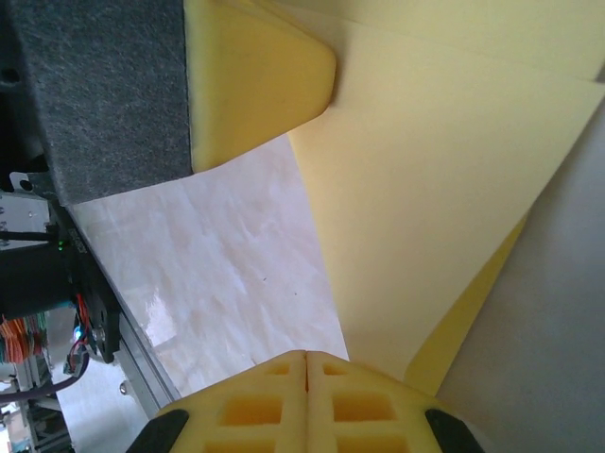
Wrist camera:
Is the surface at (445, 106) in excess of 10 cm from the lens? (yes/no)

no

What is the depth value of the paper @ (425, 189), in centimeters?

Its depth is about 8.0 cm.

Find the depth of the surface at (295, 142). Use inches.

I'd estimate 4.3 in.

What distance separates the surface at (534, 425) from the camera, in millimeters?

Its depth is about 73 mm.

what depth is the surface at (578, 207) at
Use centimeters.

It's 6.1 cm away.

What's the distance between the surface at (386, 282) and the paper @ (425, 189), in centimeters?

Somewhere around 2.5 cm.

